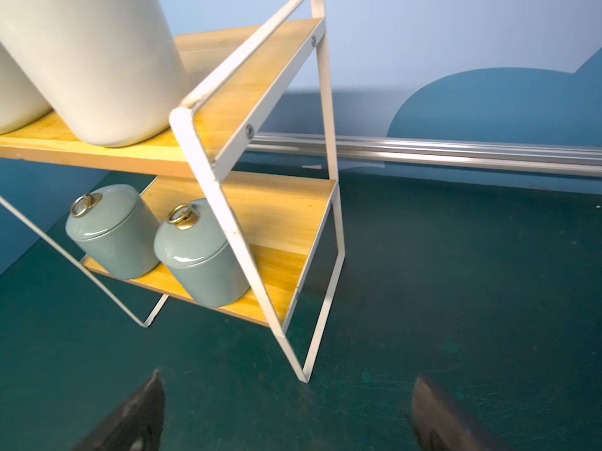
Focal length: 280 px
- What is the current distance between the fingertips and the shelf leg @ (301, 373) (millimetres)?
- The gap is 284 millimetres.
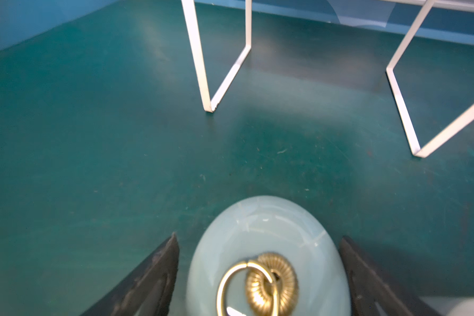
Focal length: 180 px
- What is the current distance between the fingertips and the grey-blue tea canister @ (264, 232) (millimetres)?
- The gap is 20 millimetres.
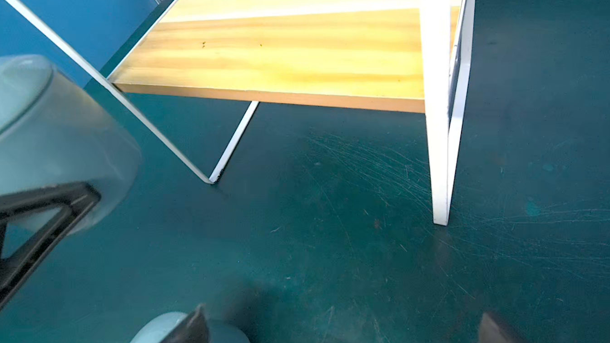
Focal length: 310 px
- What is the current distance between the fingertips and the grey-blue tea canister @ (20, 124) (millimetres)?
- The gap is 188 millimetres.
